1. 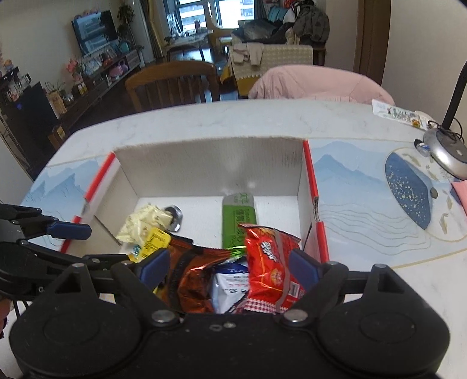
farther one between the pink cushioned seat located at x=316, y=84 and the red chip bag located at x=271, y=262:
pink cushioned seat
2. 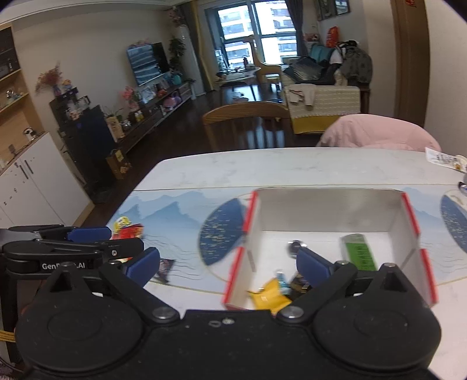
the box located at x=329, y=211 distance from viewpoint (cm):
36.3
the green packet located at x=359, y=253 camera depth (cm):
31.3
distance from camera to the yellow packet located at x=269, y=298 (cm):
30.7
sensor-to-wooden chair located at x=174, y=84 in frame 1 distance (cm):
99.1
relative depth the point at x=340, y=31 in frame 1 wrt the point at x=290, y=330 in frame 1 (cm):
137.7
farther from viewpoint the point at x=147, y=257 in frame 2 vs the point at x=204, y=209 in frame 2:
point at x=204, y=209 in frame 2
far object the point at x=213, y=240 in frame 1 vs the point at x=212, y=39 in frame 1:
point at x=212, y=39 in frame 1
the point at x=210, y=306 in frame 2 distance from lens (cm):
34.1
